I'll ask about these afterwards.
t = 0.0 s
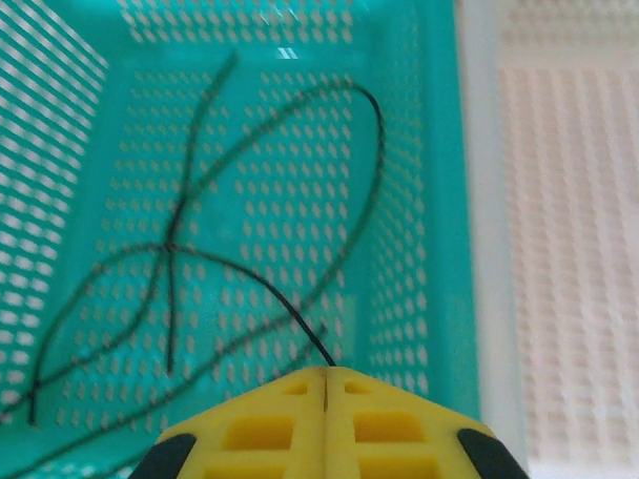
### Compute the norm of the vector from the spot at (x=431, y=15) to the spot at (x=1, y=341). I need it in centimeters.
28.4

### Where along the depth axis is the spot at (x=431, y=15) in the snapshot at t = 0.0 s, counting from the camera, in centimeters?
19.3

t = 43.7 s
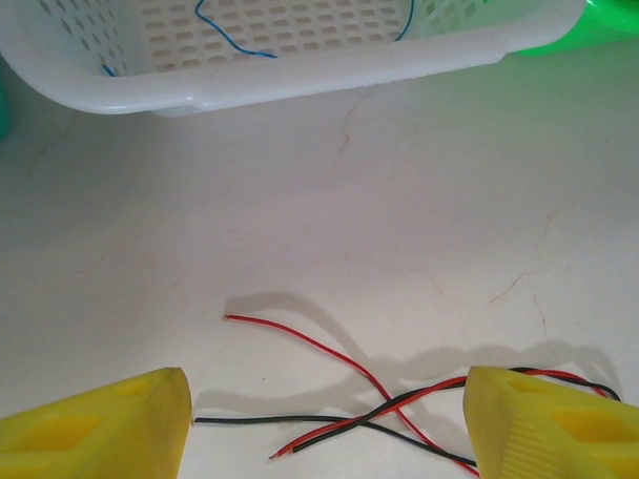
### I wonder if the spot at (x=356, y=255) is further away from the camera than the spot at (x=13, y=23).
yep

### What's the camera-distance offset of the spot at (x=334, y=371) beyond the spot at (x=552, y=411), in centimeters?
19.0

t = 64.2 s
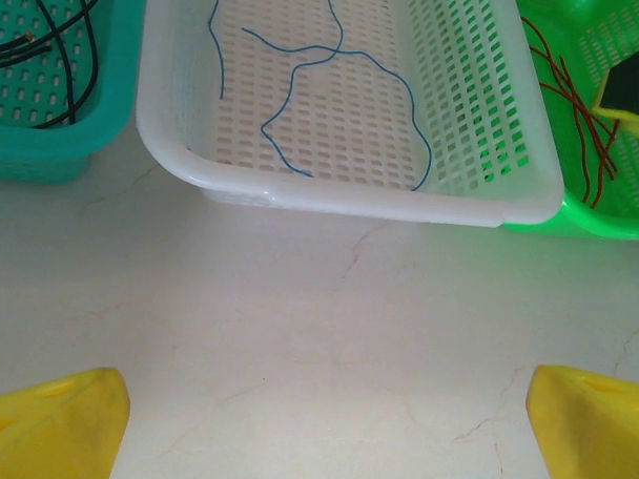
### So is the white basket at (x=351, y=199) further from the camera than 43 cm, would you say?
nope

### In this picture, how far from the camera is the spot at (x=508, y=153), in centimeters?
30.1

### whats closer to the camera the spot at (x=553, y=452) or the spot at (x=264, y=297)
spot at (x=553, y=452)

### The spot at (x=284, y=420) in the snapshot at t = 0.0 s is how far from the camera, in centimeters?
7.2

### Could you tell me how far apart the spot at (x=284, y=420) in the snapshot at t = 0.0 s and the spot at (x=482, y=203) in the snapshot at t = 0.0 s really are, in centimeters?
12.2

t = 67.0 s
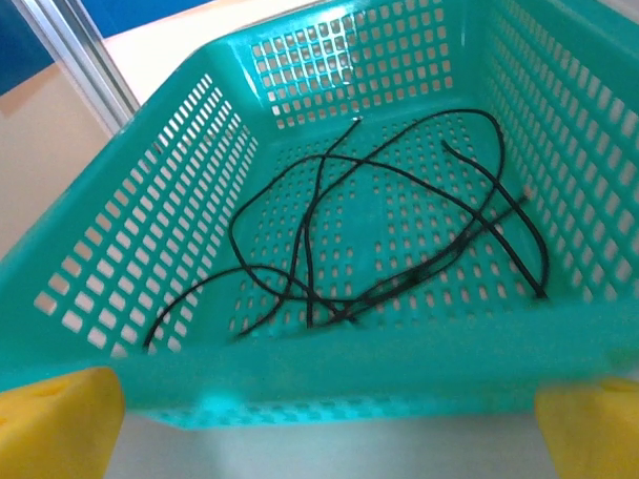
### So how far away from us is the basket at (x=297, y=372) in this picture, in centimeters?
9.5

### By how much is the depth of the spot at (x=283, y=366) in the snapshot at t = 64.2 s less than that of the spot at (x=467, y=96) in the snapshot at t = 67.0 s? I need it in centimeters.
7.3

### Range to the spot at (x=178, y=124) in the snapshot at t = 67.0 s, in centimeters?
29.2

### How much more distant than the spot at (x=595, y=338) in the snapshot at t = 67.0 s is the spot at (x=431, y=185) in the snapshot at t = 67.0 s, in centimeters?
19.9

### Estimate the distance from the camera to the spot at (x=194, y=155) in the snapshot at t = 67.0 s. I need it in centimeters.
29.8

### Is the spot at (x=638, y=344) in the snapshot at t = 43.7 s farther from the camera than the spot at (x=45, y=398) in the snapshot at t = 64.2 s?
yep

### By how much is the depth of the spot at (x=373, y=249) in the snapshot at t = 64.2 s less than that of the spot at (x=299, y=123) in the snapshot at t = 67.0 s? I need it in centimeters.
6.6

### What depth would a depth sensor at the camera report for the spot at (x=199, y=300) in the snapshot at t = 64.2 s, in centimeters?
26.9

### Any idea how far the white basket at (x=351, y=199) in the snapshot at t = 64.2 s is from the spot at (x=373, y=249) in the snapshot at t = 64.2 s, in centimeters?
12.6

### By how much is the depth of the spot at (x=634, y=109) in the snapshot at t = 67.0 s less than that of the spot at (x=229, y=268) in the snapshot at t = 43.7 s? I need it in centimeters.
11.2

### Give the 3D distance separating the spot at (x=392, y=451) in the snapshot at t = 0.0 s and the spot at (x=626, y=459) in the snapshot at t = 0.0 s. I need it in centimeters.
23.6

